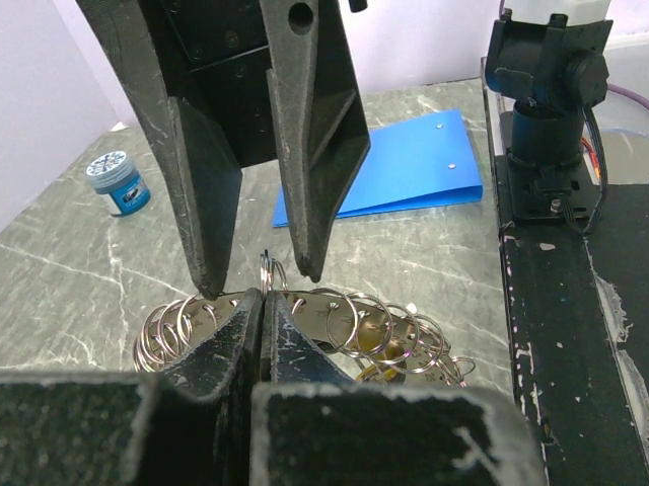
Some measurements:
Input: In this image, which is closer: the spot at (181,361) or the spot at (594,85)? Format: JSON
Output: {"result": "spot at (181,361)"}
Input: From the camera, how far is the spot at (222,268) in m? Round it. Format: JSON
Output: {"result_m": 0.15}
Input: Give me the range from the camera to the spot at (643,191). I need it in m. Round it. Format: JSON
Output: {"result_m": 0.42}
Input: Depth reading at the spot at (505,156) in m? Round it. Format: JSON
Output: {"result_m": 0.49}
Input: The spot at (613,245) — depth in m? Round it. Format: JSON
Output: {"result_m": 0.38}
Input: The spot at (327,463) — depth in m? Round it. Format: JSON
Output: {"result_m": 0.03}
